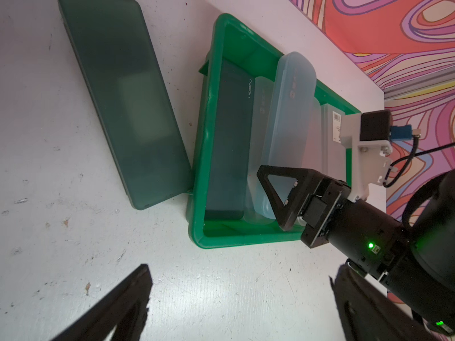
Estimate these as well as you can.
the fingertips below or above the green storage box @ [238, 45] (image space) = below
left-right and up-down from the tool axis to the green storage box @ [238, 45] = 0.5 centimetres left, 10.8 centimetres up
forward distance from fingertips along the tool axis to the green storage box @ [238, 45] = 22.6 centimetres
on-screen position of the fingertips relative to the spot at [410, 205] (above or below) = below
